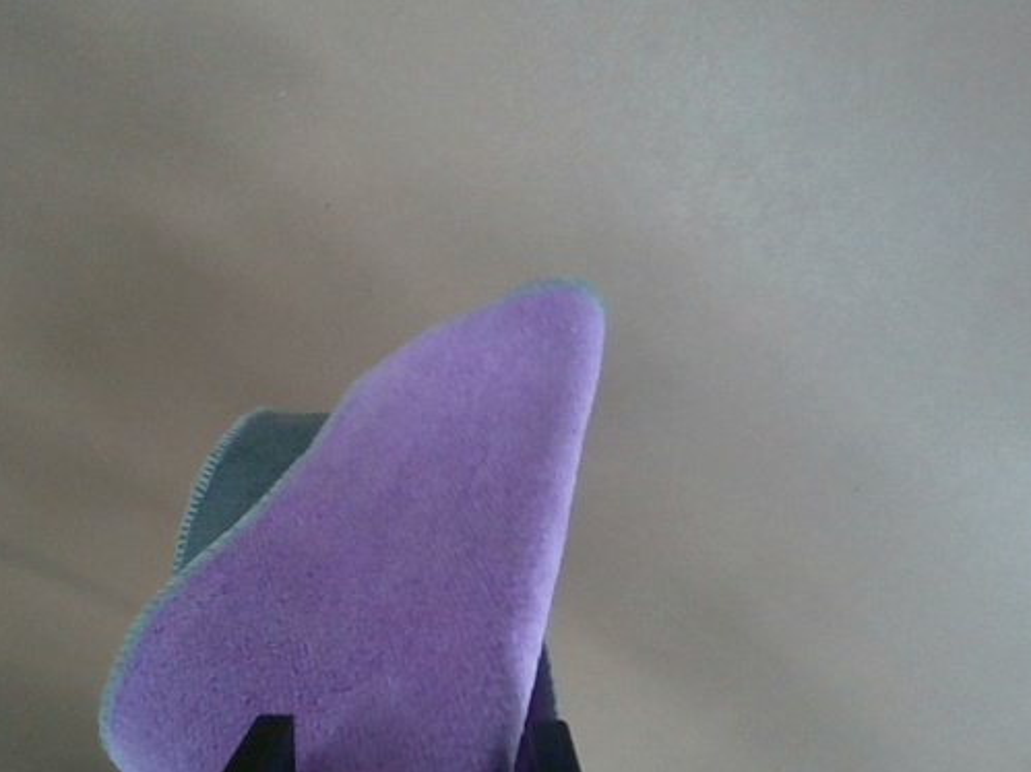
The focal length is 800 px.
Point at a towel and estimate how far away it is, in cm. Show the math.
Position in the image: (360, 587)
Endpoints: (159, 596), (541, 643)
Apparent size = sqrt((541 - 159)^2 + (643 - 596)^2) = 385 px
True size: about 8.4 cm
Distance = focal length * true size / apparent size = 800 * 8.4 / 385 = 17.5 cm
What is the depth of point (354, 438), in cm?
18.9
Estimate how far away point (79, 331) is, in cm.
47.5
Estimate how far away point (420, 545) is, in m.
0.170
